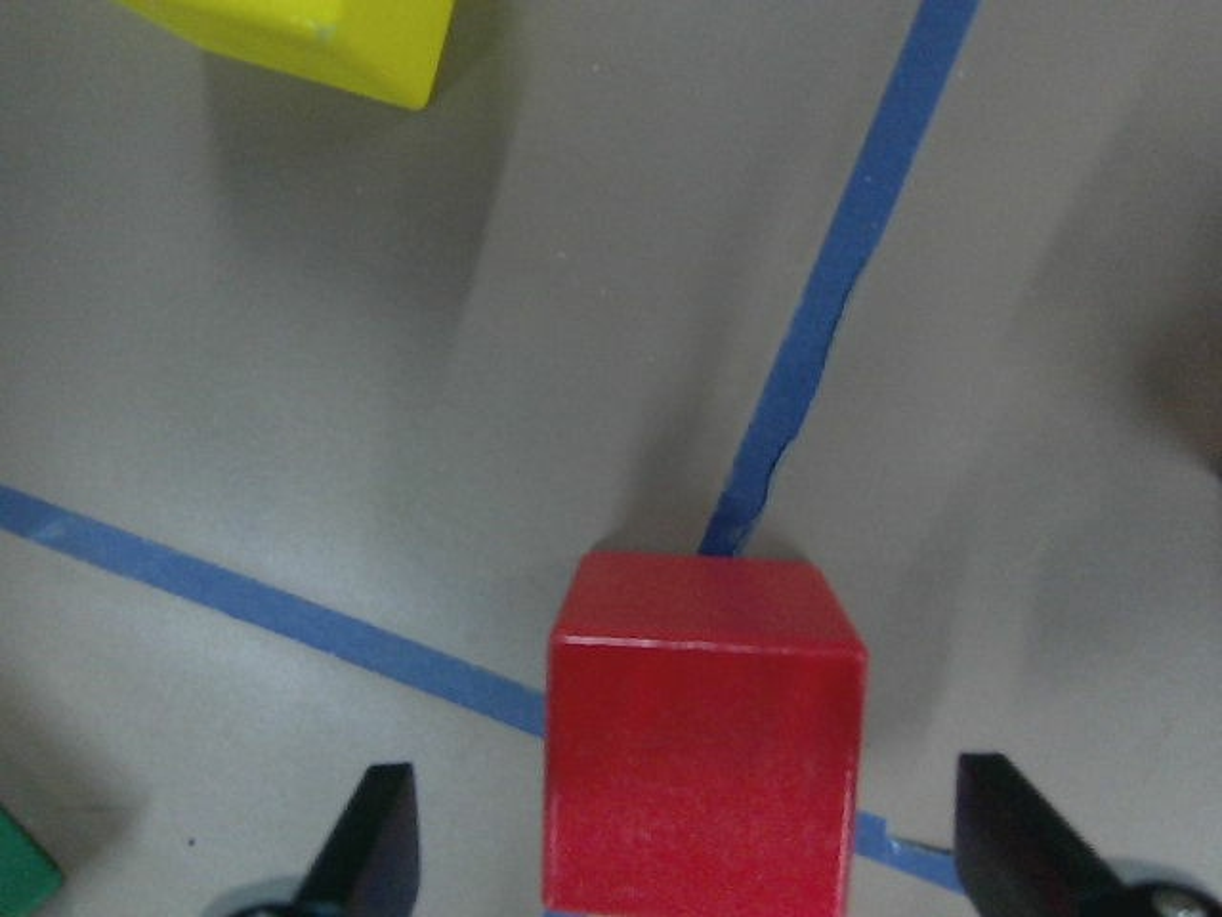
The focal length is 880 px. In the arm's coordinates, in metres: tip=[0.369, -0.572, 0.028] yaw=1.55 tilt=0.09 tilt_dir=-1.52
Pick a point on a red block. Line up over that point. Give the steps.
Red block: pixel (707, 682)
Going straight down, the gripper lands at: (682, 784)
Error right in the picture ≈ 0.004 m
Error up in the picture ≈ 0.027 m
Picture right, in the arm's axes = (cos(yaw), sin(yaw)) = (cos(1.55), sin(1.55)) = (0.021, 1.000)
Picture up, in the arm's axes = (-sin(yaw), cos(yaw)) = (-1.000, 0.021)
Move = error right × picture right + error up × picture up = 0.004 × (0.021, 1.000) + 0.027 × (-1.000, 0.021) = (-0.027, 0.005) m
New position = tip + move = (0.369, -0.572) + (-0.027, 0.005) = (0.342, -0.567) m
Length of the move = √((-0.027)² + 0.005²) = 0.027 m
Lined up already (within 0.02 m)? 0.027 ≥ 0.02, so no
